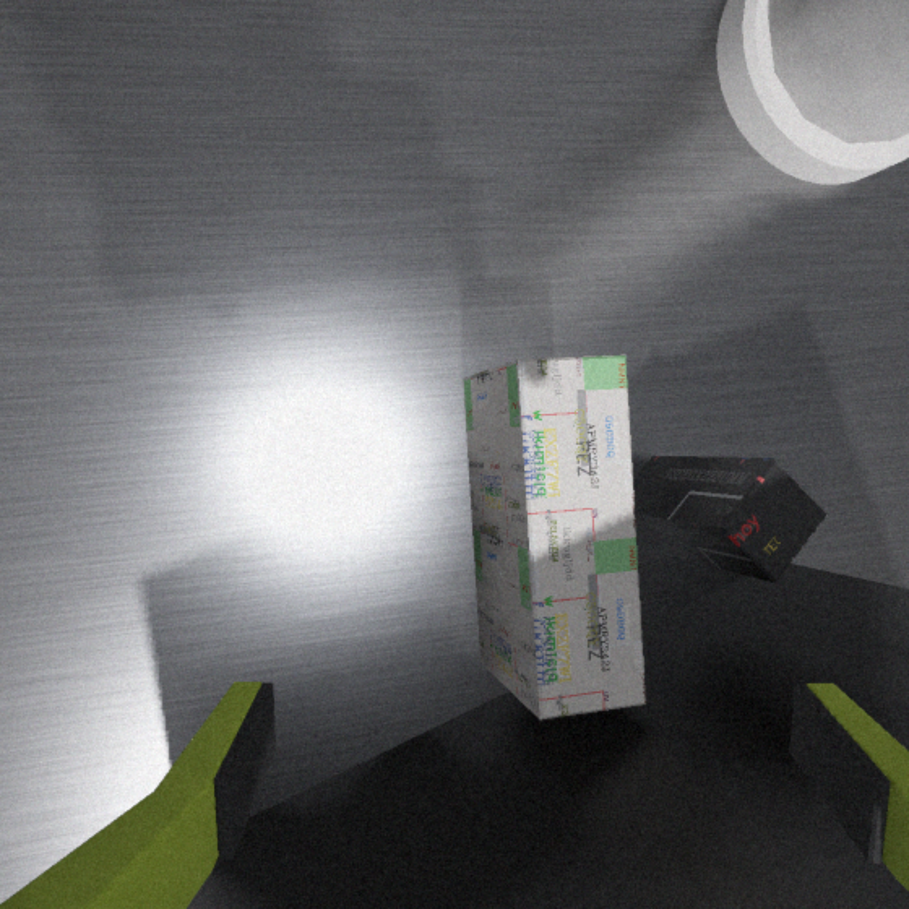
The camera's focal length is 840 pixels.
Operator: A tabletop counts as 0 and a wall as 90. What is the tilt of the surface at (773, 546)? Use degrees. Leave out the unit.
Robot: 0
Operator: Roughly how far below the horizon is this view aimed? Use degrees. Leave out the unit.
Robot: 77
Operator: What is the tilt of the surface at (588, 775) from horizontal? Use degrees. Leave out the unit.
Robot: 90
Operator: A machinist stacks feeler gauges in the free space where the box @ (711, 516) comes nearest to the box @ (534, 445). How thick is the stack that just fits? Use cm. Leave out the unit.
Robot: 2
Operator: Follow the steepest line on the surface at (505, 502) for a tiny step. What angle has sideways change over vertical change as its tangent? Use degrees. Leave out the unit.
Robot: 0
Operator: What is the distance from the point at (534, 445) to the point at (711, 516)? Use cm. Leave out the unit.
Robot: 5
